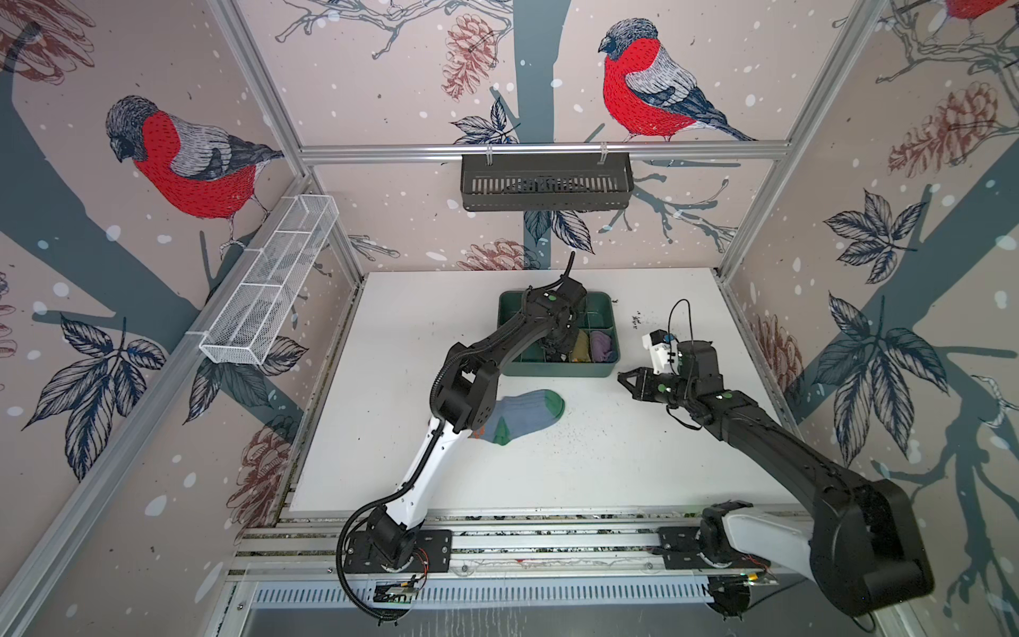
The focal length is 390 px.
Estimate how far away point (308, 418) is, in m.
0.976
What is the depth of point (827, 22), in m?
0.767
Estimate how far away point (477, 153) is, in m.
0.942
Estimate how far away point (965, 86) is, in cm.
56.7
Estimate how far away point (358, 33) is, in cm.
77.8
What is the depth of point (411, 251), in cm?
120.3
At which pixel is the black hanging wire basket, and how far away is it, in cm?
(505, 186), 107.3 cm
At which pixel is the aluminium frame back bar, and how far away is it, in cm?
(777, 153), 91.9 cm
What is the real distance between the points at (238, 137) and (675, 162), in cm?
99.2
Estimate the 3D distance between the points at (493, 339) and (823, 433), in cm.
78.1
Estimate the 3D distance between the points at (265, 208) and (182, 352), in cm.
37.7
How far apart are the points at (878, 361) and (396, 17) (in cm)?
113.6
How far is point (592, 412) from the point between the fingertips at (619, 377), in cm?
13.1
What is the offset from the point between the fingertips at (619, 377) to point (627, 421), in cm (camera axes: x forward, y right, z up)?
6.0, 3.4, -11.5
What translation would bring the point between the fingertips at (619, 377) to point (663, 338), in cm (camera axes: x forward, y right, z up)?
-7.4, 7.2, 9.2
